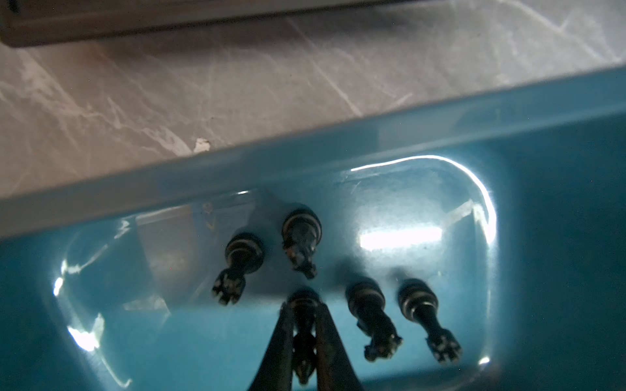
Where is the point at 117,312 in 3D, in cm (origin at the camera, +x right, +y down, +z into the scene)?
(-9.8, 5.9, 11.5)

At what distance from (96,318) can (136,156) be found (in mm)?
87

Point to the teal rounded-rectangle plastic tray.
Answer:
(338, 145)

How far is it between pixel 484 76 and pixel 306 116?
7.3 cm

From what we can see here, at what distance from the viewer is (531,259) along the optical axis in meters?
0.093

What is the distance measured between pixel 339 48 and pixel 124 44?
8.4 centimetres

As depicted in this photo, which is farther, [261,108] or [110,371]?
[110,371]

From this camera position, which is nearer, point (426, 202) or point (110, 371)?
point (426, 202)

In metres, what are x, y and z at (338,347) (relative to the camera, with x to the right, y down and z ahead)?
(0.011, 0.046, 0.069)

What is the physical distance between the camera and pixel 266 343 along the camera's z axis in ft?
0.390

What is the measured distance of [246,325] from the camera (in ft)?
0.381

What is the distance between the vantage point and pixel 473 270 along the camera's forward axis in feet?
0.349

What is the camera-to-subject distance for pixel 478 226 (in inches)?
3.95

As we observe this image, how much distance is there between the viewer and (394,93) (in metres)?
0.090

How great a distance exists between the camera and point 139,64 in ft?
0.289

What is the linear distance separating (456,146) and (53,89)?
0.558 ft

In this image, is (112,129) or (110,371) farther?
(110,371)

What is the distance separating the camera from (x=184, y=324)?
0.116 m
